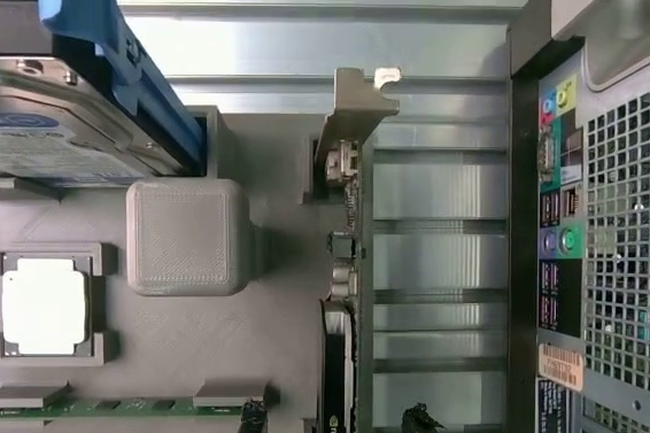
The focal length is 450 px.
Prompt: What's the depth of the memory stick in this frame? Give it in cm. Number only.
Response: 23.8

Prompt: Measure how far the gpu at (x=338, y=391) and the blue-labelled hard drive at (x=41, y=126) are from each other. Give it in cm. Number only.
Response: 13.6

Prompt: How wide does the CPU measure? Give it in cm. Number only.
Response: 4.4

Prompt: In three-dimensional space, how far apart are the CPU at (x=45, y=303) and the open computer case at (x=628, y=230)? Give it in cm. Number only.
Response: 27.0

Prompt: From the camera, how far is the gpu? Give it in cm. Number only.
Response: 17.8

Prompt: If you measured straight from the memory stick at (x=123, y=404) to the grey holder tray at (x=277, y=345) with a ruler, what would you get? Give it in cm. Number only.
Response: 8.7

